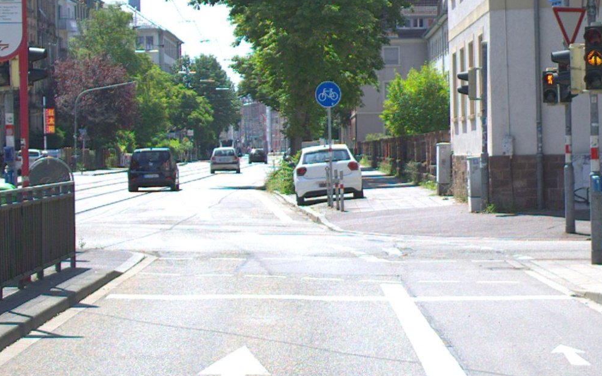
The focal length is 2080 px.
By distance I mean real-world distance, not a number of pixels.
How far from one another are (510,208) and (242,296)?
1914cm

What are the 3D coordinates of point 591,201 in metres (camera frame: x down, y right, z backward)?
(0.26, 5.45, -38.89)

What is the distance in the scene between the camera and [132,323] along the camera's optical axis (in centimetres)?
1800

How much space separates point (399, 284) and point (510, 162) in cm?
1663

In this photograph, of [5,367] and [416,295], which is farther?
[416,295]

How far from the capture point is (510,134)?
39841 millimetres

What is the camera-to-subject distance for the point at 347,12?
67.3 meters

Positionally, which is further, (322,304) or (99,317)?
(322,304)

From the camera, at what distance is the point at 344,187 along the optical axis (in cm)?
4938

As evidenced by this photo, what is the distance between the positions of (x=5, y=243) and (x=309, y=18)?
1996 inches

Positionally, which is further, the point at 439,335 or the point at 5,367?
the point at 439,335

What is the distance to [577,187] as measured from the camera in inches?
1551

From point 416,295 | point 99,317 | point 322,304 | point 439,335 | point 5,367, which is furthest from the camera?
point 416,295

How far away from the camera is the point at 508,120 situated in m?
39.9

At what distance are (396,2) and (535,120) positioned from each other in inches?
1407

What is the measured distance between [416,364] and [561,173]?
25179 mm

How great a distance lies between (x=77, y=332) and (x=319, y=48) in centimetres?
5253

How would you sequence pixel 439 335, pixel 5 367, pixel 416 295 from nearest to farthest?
pixel 5 367 → pixel 439 335 → pixel 416 295

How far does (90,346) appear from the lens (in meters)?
16.1

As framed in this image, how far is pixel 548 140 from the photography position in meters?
39.6

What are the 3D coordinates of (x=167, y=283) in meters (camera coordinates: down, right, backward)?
(1.06, -1.49, -23.20)

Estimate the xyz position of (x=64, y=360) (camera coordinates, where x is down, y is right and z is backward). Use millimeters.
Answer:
(1234, -1699, -14958)

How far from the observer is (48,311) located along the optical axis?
18.1 m
